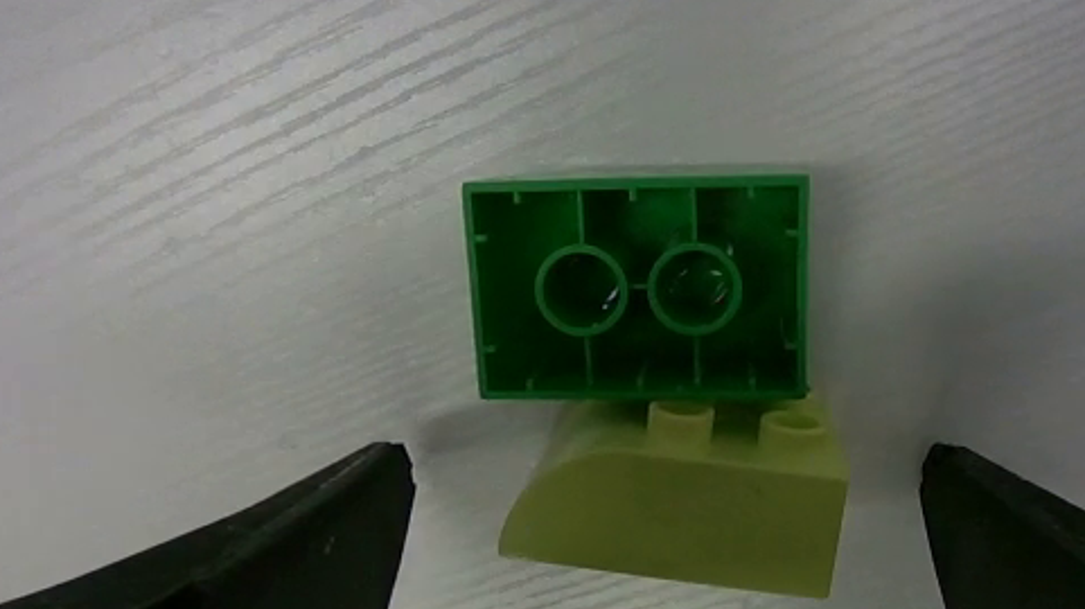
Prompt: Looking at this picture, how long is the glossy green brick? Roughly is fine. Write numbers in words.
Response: five centimetres

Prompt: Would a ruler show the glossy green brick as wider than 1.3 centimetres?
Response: yes

